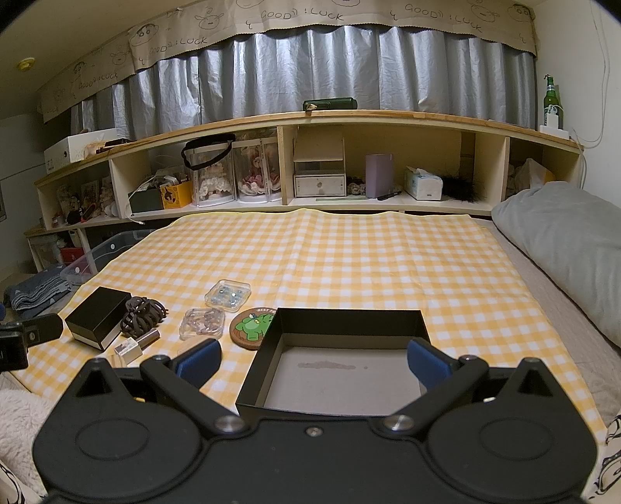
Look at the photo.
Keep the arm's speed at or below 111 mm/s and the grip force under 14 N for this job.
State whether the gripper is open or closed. The gripper is open.
Which is nearer to us in this shot, the spot at pixel (x=412, y=490) or the spot at pixel (x=243, y=189)? It looks like the spot at pixel (x=412, y=490) is nearer.
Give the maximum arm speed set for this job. The maximum arm speed is 111 mm/s.
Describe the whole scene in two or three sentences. A yellow and white checked cloth covers a wide flat surface, with a black tray, a closed black box, a dark hair claw clip, a round item with a green cartoon character and other small things on it. Behind it is a wooden shelf unit holding boxes and clear cases with dolls or plush figures, with silvery curtains above. A large grey cushion lies on the right, and a green bottle stands on top of the shelf.
What distance is the spot at pixel (x=476, y=221) from the camera at, in centimetres? No need to be exact. The spot at pixel (x=476, y=221) sits about 76 cm away.
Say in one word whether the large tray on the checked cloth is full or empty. Empty
How far does the spot at pixel (x=541, y=370) sit from the open black tray located at (x=342, y=372), in centimetres? No need to be exact. It comes to 31 cm.
How far is the open black tray located at (x=342, y=372) from where the picture was taken, in centimetres? No need to be exact. 36 cm or so.
